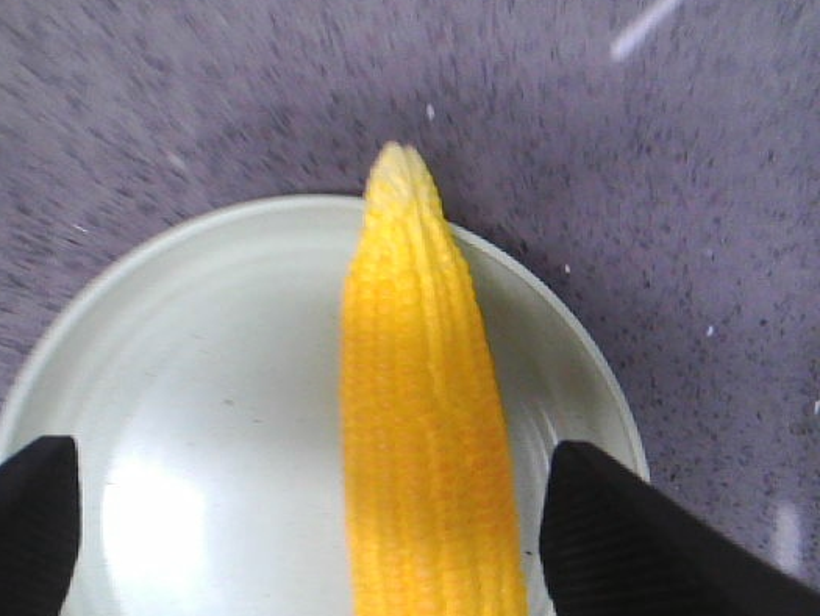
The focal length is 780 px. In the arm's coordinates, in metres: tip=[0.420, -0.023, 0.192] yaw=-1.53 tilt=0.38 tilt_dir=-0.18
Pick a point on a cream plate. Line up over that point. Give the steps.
Cream plate: pixel (186, 372)
Going straight down, the gripper lands at: (280, 391)
Gap right in the picture ≈ -0.031 m
Gap up in the picture ≈ 0.005 m
Picture right, in the arm's axes = (cos(yaw), sin(yaw)) = (cos(-1.53), sin(-1.53)) = (0.041, -0.999)
Picture up, in the arm's axes = (-sin(yaw), cos(yaw)) = (0.999, 0.041)
Move = gap right · picture right + gap up · picture up = -0.031 · (0.041, -0.999) + 0.005 · (0.999, 0.041) = (0.004, 0.031) m
New position = tip + move = (0.420, -0.023) + (0.004, 0.031) = (0.424, 0.008) m
Length of the move = √(0.004² + 0.031²) = 0.031 m
Lined up before moving (within 0.02 m)? 0.031 ≥ 0.02, so no
